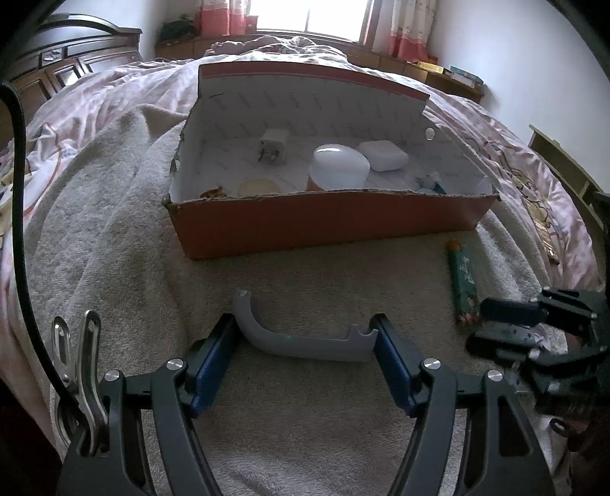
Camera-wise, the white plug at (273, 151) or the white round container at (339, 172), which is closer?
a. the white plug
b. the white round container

b

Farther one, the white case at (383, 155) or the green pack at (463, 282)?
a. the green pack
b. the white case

b

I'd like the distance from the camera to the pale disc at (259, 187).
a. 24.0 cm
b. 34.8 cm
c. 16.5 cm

c

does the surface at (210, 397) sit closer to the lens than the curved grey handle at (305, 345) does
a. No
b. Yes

b

